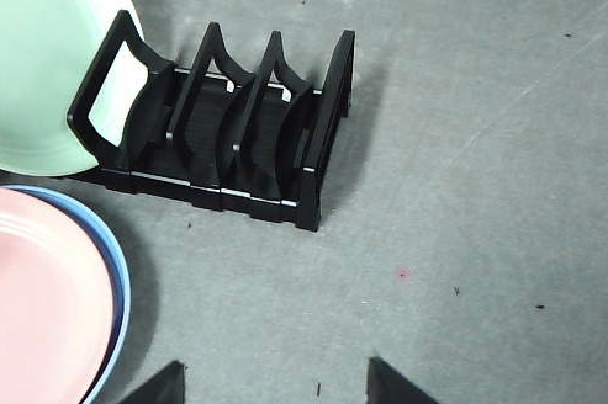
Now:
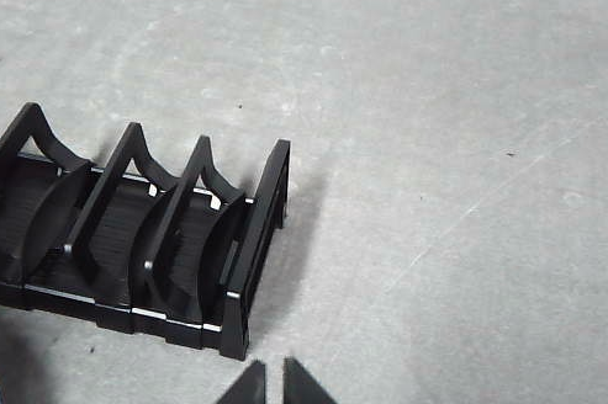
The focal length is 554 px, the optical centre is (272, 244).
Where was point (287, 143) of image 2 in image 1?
[352, 33]
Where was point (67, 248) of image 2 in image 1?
[168, 135]
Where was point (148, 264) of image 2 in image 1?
[236, 146]
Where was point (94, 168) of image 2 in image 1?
[177, 68]
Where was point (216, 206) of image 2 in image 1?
[287, 98]
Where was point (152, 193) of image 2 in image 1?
[229, 90]
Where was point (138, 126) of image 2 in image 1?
[217, 25]
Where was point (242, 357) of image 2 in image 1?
[315, 229]
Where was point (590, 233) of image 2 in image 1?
out of view
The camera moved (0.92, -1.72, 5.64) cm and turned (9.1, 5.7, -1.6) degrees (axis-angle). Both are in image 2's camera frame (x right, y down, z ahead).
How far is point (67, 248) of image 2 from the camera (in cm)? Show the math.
Match in image 1: (168, 135)
Lens distortion: small
Corrected for the turn = (168, 135) rotated by (-9.1, -5.7, 1.6) degrees = (114, 219)
Disparity in x = 114 − 67 = 47 px
Pixels from centre = 114 − 272 = -158 px
Depth = (focal length × move right − pixels from centre × move ahead) ÷ disparity = (554 × 0.92 − (-158) × 5.64) ÷ 47 = (509.68 − (-891.12)) ÷ 47 = 1400.8 ÷ 47 = 29.8 cm
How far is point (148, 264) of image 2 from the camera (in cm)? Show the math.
Match in image 1: (236, 146)
Lens distortion: small
Corrected for the turn = (236, 146) rotated by (-9.1, -5.7, 1.6) degrees = (183, 233)
Disparity in x = 183 − 148 = 35 px
Pixels from centre = 183 − 272 = -89 px
Depth = (focal length × move right − pixels from centre × move ahead) ÷ disparity = (554 × 0.92 − (-89) × 5.64) ÷ 35 = (509.68 − (-501.96)) ÷ 35 = 1011.64 ÷ 35 = 28.9 cm
